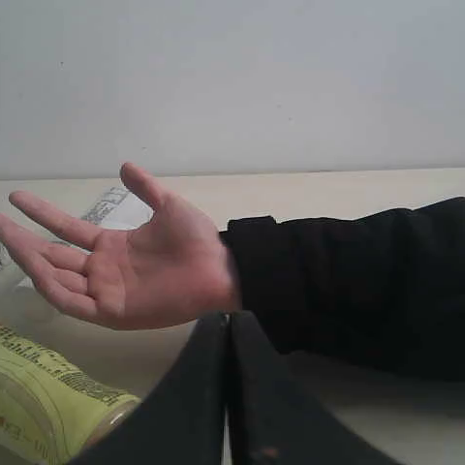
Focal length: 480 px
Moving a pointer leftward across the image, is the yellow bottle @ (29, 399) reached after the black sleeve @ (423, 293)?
yes
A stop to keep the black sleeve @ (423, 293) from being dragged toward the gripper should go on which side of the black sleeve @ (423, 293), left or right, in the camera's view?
left
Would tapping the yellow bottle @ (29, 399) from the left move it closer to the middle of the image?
yes
